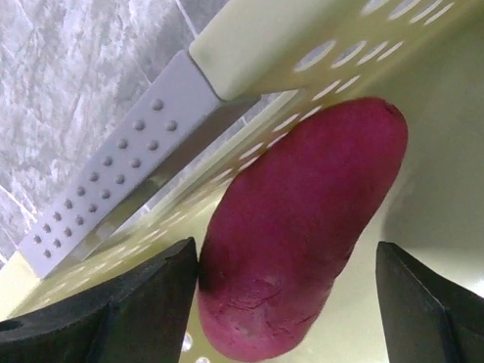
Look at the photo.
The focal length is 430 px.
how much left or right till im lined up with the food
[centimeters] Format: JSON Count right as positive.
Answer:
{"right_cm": 0.6}
